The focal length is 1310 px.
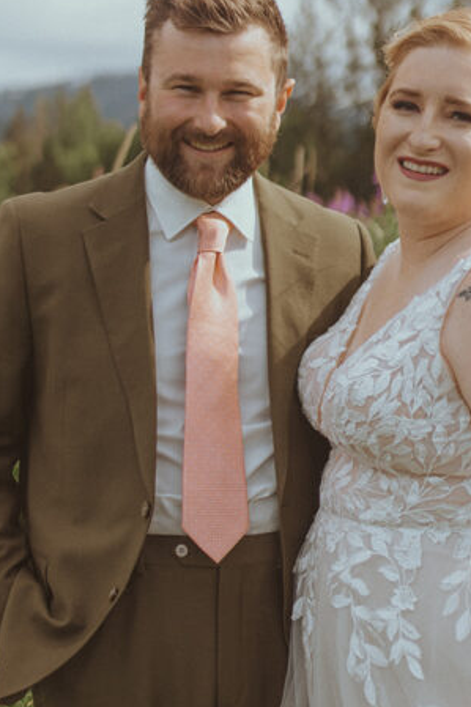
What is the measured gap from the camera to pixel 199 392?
2489 millimetres

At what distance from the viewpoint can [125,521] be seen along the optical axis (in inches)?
96.2

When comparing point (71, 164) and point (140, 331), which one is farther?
point (71, 164)

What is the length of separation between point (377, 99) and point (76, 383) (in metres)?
0.81

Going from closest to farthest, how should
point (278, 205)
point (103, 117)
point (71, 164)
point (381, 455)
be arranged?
point (381, 455)
point (278, 205)
point (71, 164)
point (103, 117)

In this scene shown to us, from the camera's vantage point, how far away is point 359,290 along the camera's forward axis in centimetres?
267

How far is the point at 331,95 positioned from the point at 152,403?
15015 mm

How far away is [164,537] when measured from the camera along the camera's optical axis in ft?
8.13

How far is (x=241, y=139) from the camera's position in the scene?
2537mm

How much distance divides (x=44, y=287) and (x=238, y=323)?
392mm

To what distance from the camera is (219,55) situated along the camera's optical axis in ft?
8.17

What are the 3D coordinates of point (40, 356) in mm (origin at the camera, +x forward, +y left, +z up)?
(2609, 390, -6)

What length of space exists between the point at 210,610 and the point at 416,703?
0.44m

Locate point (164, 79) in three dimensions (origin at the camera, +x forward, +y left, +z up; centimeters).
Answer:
(252, 14, 52)

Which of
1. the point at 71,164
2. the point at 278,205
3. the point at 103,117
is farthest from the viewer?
the point at 103,117

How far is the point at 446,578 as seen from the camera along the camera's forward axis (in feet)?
7.34

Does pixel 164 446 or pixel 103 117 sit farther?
pixel 103 117

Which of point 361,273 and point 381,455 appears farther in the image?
point 361,273

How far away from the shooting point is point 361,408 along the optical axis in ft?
7.45

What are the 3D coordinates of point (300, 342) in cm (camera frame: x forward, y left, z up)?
(259, -13, 2)

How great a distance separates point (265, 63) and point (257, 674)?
46.4 inches

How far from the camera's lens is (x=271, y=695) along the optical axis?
8.23ft

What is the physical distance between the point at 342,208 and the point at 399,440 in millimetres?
4786
